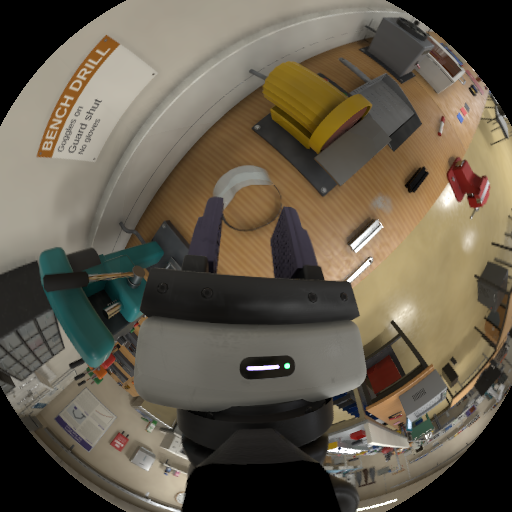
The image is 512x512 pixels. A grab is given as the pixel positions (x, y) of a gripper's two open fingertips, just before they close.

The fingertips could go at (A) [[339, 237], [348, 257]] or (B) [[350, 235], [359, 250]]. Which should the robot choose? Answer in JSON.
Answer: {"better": "B", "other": "slips"}

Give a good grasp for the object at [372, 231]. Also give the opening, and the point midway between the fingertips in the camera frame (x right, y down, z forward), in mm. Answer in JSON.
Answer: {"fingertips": [[354, 228], [374, 238]], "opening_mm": 72, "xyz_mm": [305, -63, 414]}

